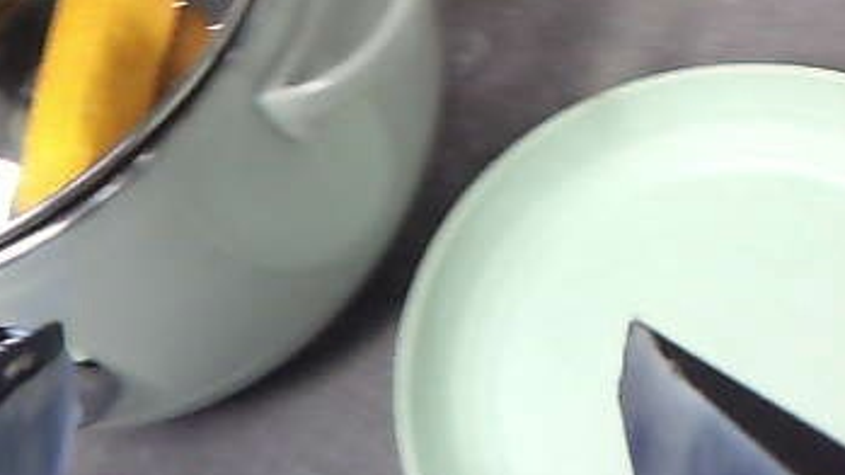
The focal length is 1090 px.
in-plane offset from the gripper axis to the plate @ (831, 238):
Right by 151 mm, down by 79 mm
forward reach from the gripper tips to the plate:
191 mm
